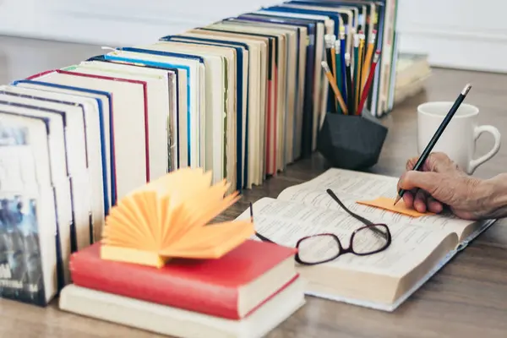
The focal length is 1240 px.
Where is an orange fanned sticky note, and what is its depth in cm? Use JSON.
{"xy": [173, 220], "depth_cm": 116.9}
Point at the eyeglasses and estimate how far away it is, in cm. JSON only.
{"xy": [333, 245], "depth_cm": 130.0}
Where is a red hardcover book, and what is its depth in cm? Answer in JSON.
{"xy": [195, 279], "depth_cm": 114.7}
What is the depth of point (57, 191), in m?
1.19
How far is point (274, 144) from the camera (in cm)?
159.9
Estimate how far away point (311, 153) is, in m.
1.71
